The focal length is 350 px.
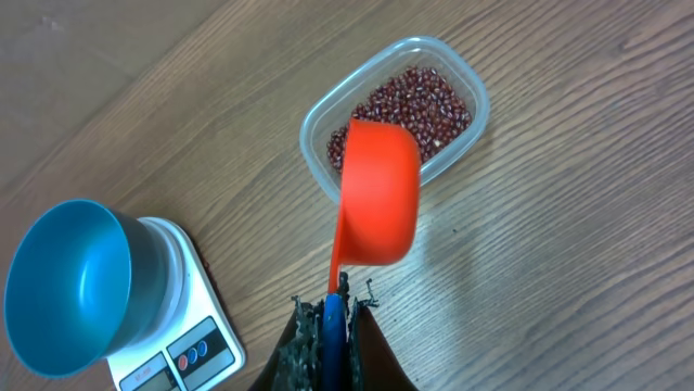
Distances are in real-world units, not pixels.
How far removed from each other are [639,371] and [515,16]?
0.34 m

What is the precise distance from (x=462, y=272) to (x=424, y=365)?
92 millimetres

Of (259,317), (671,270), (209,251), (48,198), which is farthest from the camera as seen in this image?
(48,198)

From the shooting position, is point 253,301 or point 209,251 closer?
point 253,301

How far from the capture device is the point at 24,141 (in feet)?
1.69

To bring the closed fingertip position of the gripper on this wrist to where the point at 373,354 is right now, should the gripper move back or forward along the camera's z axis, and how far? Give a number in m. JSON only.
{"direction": "back", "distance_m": 0.029}

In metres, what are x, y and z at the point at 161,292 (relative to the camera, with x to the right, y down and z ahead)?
(-0.189, 0.102, 0.362)

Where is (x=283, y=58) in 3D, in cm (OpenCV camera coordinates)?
(-7.6, -17.1, 44.3)

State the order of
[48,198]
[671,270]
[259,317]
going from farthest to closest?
[48,198]
[259,317]
[671,270]

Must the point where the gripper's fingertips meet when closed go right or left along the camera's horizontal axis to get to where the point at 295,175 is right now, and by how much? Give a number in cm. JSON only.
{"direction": "left", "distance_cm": 5.5}

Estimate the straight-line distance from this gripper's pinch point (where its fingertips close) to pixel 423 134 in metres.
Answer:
0.25

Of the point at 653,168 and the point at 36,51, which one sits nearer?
the point at 653,168

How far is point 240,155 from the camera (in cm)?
43.2

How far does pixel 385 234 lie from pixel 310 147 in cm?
21.6

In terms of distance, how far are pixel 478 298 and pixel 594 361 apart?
3.85 inches

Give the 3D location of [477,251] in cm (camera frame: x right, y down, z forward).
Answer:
(12.4, 5.4, 32.7)

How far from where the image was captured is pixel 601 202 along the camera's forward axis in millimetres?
305

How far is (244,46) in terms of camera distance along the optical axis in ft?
1.53

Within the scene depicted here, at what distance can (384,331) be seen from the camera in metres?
0.34

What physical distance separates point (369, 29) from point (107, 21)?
33.0cm

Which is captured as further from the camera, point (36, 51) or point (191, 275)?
point (36, 51)

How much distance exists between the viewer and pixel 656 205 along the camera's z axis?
29.3 centimetres

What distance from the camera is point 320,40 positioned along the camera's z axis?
43.2 cm

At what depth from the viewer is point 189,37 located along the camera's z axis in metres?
0.50

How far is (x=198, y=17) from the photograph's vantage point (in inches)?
19.46

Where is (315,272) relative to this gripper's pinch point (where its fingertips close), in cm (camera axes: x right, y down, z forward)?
(-3.0, 4.8, 27.7)

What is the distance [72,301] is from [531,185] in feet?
1.66
